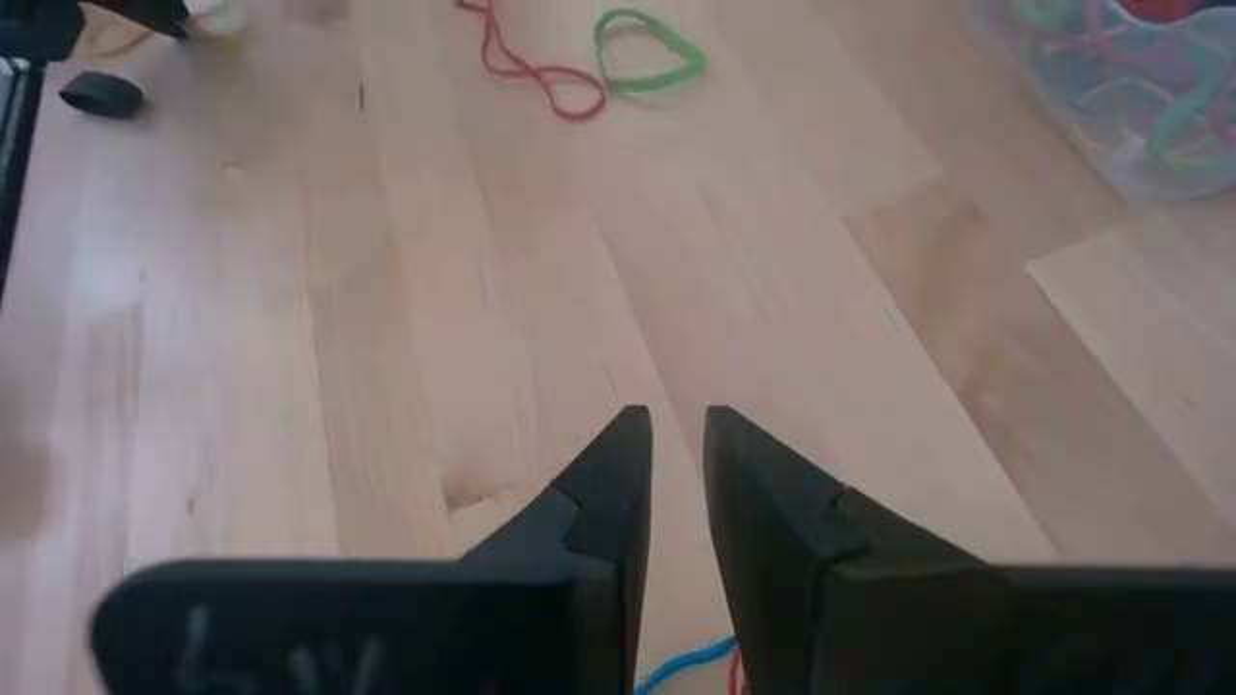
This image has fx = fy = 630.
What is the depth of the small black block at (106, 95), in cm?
42.8
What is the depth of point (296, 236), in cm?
32.1
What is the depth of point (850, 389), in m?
0.225
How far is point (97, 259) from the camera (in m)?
0.347
